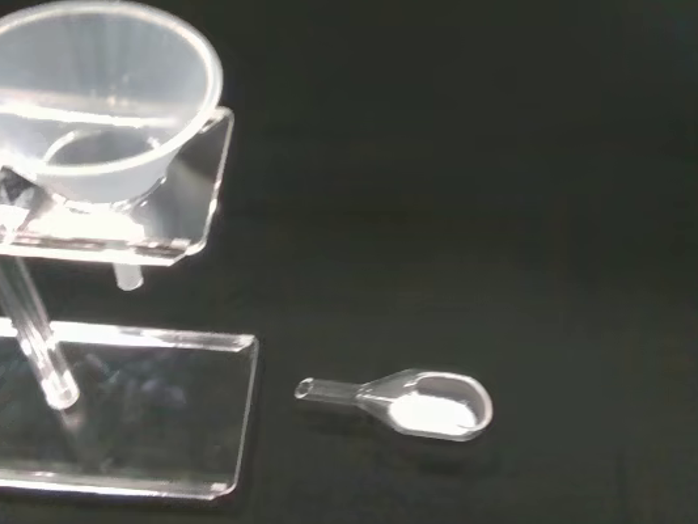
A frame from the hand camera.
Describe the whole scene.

A translucent funnel sits in a clear stand on the left, with its narrow stem poking out below the upper shelf. To the right of the stand's base, a small clear scoop-like piece with a tubular end lies on a dark surface. The rest of the surface is empty.

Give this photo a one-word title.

Labware

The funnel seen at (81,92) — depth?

Maybe 30.2 cm.

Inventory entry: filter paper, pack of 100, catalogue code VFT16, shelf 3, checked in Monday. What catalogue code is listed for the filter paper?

VFT16

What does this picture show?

It shows a translucent funnel held in a clear stand, with a small clear scoop-shaped piece lying nearby on a black surface.

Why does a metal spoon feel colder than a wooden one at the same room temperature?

Metal conducts heat away from your hand faster than wood does.

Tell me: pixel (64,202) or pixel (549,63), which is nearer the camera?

Pixel (64,202), it seems.

